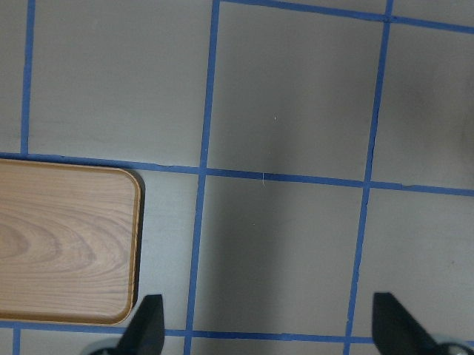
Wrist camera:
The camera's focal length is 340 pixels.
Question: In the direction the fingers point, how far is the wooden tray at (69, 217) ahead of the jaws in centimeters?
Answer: I'd say 31.3 centimetres.

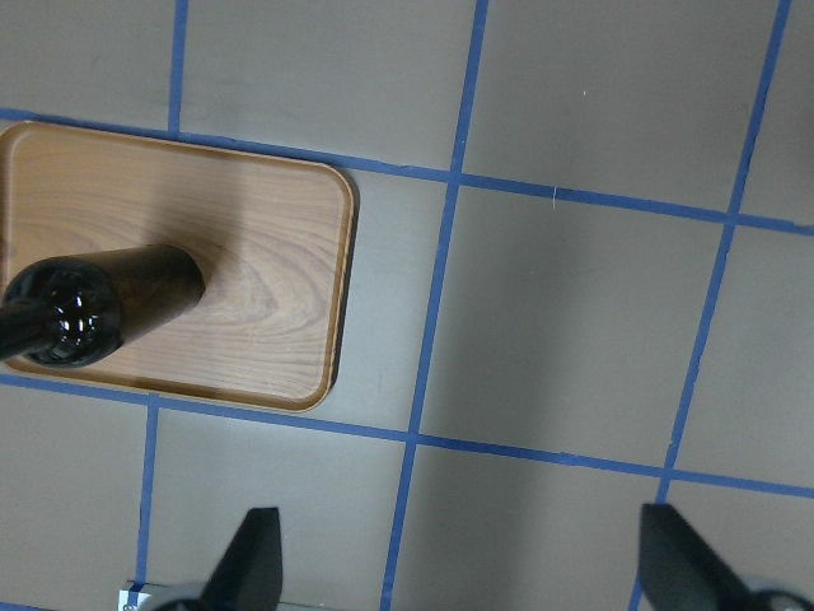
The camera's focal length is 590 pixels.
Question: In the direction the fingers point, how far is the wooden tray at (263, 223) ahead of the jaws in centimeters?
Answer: I'd say 36.3 centimetres.

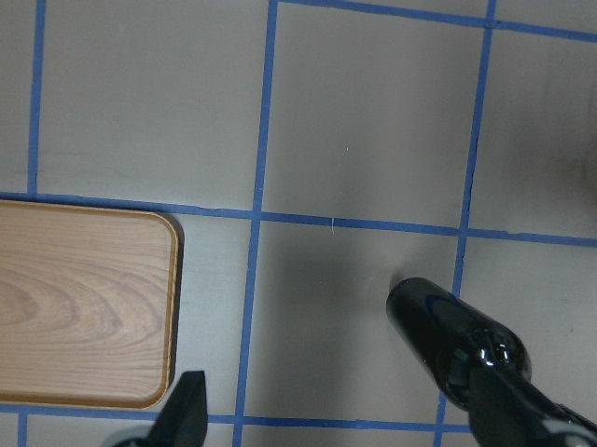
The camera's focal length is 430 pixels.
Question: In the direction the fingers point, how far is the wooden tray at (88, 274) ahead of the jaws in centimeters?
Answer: I'd say 31.5 centimetres.

